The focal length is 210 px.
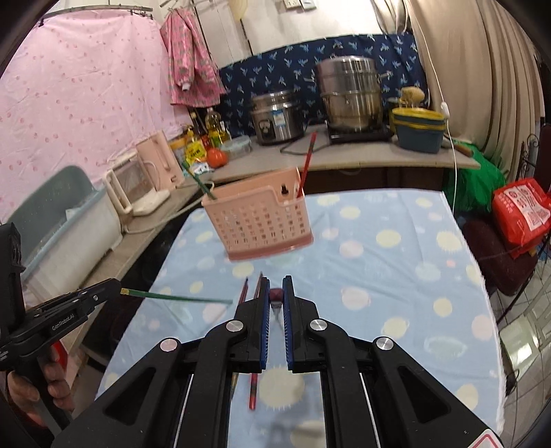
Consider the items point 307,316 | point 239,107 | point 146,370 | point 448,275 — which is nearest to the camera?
point 146,370

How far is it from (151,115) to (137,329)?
1063 millimetres

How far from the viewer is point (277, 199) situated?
0.367 meters

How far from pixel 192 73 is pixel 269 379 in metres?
1.322

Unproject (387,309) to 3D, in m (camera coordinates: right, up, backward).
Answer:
(0.164, -0.115, -0.271)

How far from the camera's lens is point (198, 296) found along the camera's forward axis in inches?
15.39

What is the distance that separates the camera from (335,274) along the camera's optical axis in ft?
1.152

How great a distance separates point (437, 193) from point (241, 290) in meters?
0.547

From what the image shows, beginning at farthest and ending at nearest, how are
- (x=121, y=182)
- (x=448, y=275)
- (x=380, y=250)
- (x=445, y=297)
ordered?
1. (x=121, y=182)
2. (x=380, y=250)
3. (x=448, y=275)
4. (x=445, y=297)

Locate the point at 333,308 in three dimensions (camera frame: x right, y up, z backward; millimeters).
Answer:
(85, -117, -301)

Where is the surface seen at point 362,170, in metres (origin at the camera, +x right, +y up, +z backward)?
(0.321, 0.230, -0.739)

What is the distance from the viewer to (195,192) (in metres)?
0.714

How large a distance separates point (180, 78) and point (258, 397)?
1.323 meters

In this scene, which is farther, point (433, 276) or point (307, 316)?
point (433, 276)

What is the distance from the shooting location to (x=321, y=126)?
1108 mm

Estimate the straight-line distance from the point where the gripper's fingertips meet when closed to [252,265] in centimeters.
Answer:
30.0

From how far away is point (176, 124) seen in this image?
1.052 metres

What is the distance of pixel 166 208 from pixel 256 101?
63.6 cm

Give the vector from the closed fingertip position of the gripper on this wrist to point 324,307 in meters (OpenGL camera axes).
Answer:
(0.072, -0.080, -0.179)

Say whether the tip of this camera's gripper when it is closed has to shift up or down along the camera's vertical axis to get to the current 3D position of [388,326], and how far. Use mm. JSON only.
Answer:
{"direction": "down", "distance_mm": 97}

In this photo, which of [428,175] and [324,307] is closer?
[324,307]

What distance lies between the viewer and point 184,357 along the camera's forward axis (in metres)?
0.065

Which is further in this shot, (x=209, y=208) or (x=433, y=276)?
(x=209, y=208)

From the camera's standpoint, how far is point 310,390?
0.213 m

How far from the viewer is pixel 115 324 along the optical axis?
0.591 m

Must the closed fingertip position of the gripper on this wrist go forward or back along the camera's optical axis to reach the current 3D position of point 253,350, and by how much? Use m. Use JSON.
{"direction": "back", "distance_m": 0.061}

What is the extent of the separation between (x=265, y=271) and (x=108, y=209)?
505 mm
